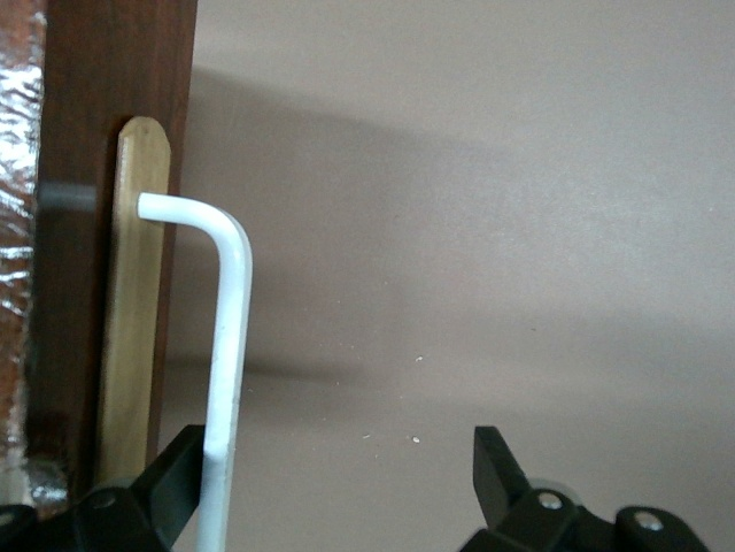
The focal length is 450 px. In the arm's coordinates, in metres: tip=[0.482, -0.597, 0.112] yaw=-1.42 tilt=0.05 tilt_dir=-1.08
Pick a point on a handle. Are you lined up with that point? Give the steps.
Handle: pixel (226, 381)
Going straight down, the gripper lands at: (346, 363)
Error right in the picture ≈ -0.032 m
Error up in the picture ≈ 0.036 m, after correcting for the viewing angle (in raw pixels, the point is below the landing spot)
Picture right, in the arm's axes = (cos(yaw), sin(yaw)) = (cos(-1.42), sin(-1.42)) = (0.150, -0.989)
Picture up, in the arm's axes = (-sin(yaw), cos(yaw)) = (0.989, 0.150)
Move = error right · picture right + error up · picture up = -0.032 · (0.150, -0.989) + 0.036 · (0.989, 0.150) = (0.031, 0.037) m
New position = tip + move = (0.482, -0.597) + (0.031, 0.037) = (0.513, -0.560) m
Length of the move = √(0.031² + 0.037²) = 0.048 m
Lined up (within 0.02 m)? 0.048 ≥ 0.02, so no
